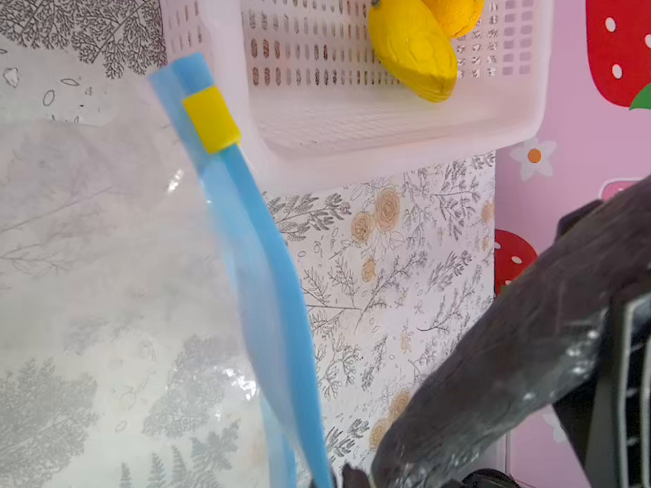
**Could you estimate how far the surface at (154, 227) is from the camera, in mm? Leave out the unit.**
271

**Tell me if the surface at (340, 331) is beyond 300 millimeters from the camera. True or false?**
true

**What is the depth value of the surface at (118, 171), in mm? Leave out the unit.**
251

